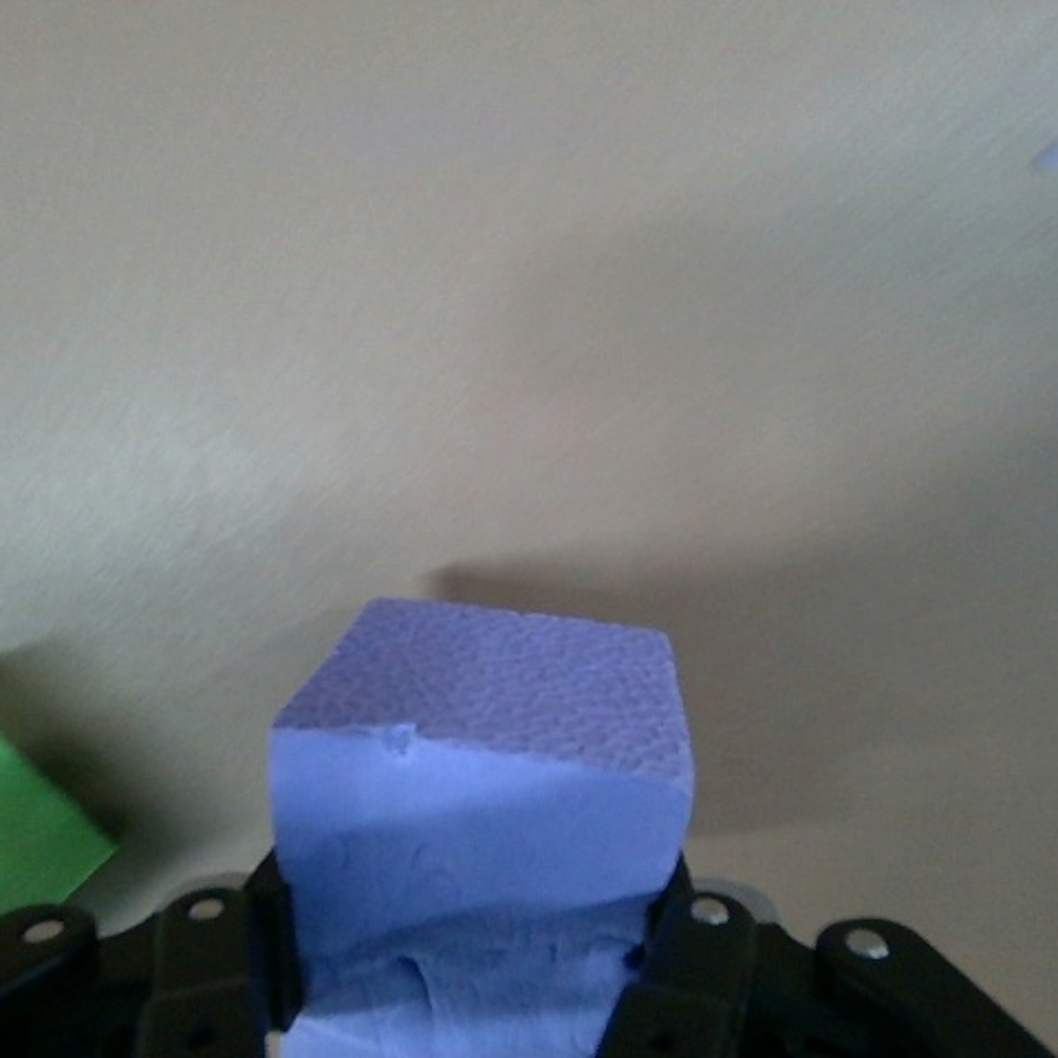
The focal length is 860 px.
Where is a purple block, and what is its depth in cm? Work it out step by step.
Location: (481, 776)
Endpoints: (276, 826), (686, 826)
Apparent size = 686 − 276 = 410 px
Physical size ≈ 5.5 cm
Depth = focal length × physical size / apparent size = 860 × 5.5 / 410 = 11.5 cm
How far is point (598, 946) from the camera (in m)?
0.116
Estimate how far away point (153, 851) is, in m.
0.204
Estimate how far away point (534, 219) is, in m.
0.173
